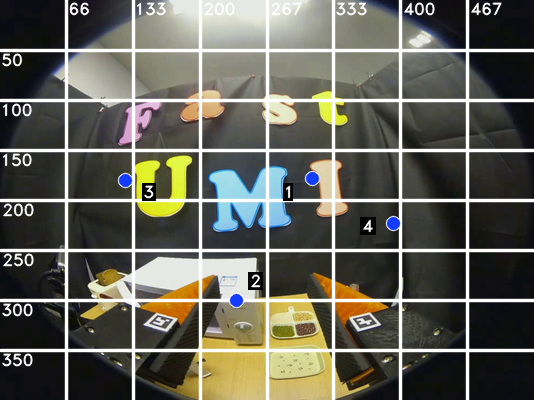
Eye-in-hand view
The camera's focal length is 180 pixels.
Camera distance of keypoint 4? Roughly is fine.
680 millimetres
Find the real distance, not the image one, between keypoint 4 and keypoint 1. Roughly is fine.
470 millimetres
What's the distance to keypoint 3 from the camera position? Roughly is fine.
704 millimetres
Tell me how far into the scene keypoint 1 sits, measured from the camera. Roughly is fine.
778 millimetres
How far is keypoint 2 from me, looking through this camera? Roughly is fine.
332 millimetres
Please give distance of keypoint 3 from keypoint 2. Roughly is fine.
853 millimetres
